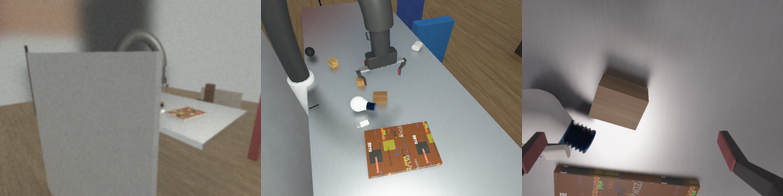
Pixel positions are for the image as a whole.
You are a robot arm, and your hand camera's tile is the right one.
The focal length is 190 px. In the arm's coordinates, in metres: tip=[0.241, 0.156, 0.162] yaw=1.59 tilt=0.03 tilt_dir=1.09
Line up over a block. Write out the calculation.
Block: pixel (619, 102)
Where the gripper would land: (636, 82)
Offset right in the image ≈ -0.014 m
Offset up in the image ≈ -0.007 m
Image right, in the arm's axes = (cos(yaw), sin(yaw)) = (cos(1.59), sin(1.59)) = (-0.019, 1.000)
Image up, in the arm's axes = (-sin(yaw), cos(yaw)) = (-1.000, -0.019)
Move = offset right * image right + offset up * image up = -0.014 * (-0.019, 1.000) + (-0.007) * (-1.000, -0.019) = (0.007, -0.014) m
Goal = tip + move = (0.241, 0.156) + (0.007, -0.014) = (0.248, 0.142) m
Length of the move = sqrt(0.007^2 + (-0.014)^2) = 0.016 m
Lined up already (within 0.02 m)? 0.016 < 0.02, so yes
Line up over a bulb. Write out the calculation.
Bulb: pixel (552, 121)
Where the gripper would land: (636, 82)
Offset right in the image ≈ -0.070 m
Offset up in the image ≈ -0.019 m
Image right, in the arm's axes = (cos(yaw), sin(yaw)) = (cos(1.59), sin(1.59)) = (-0.019, 1.000)
Image up, in the arm's axes = (-sin(yaw), cos(yaw)) = (-1.000, -0.019)
Move = offset right * image right + offset up * image up = -0.070 * (-0.019, 1.000) + (-0.019) * (-1.000, -0.019) = (0.020, -0.070) m
Goal = tip + move = (0.241, 0.156) + (0.020, -0.070) = (0.261, 0.086) m
Length of the move = sqrt(0.020^2 + (-0.070)^2) = 0.073 m
Lined up already (within 0.02 m)? 0.073 >= 0.02, so no
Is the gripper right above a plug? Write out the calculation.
Plug: pixel (555, 152)
Where the gripper would land: (636, 82)
Offset right in the image ≈ -0.094 m
Offset up in the image ≈ -0.080 m
Image right, in the arm's axes = (cos(yaw), sin(yaw)) = (cos(1.59), sin(1.59)) = (-0.019, 1.000)
Image up, in the arm's axes = (-sin(yaw), cos(yaw)) = (-1.000, -0.019)
Move = offset right * image right + offset up * image up = -0.094 * (-0.019, 1.000) + (-0.080) * (-1.000, -0.019) = (0.082, -0.092) m
Goal = tip + move = (0.241, 0.156) + (0.082, -0.092) = (0.323, 0.064) m
Length of the move = sqrt(0.082^2 + (-0.092)^2) = 0.123 m
Lined up (within 0.02 m)? 0.123 >= 0.02, so no
